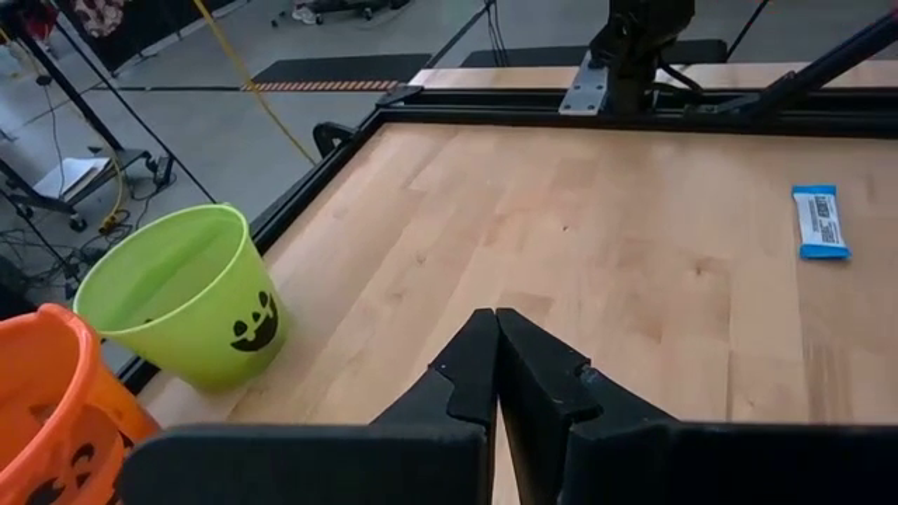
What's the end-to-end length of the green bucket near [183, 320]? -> 0.166 metres
